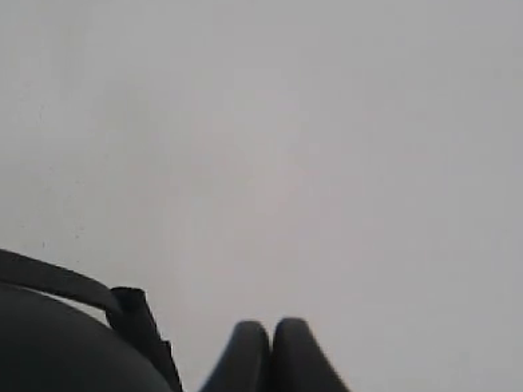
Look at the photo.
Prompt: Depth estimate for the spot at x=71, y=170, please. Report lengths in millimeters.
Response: 628 mm

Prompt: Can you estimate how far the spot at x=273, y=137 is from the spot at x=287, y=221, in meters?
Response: 0.079 m

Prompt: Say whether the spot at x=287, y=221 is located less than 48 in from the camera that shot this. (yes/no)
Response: Yes

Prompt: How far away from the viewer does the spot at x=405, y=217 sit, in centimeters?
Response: 58.3 cm

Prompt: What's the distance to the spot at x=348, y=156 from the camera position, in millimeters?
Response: 581 mm

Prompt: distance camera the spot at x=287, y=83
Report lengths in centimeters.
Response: 57.8 cm

